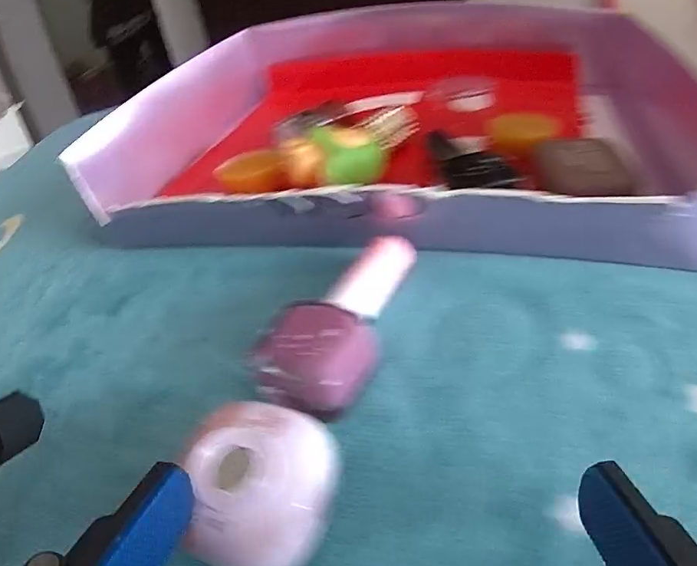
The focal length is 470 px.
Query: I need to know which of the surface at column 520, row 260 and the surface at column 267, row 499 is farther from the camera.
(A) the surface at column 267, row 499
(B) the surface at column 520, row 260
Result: (B)
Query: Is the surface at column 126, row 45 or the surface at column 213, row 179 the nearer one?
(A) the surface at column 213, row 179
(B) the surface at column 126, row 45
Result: (A)
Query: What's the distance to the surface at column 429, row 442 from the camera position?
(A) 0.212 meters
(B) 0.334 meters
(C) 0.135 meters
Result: (C)
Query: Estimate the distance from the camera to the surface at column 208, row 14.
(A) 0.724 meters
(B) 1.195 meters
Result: (B)
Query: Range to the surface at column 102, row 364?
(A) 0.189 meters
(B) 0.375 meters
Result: (A)
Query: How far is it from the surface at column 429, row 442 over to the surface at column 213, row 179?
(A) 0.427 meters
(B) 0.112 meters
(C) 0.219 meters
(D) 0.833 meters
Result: (C)
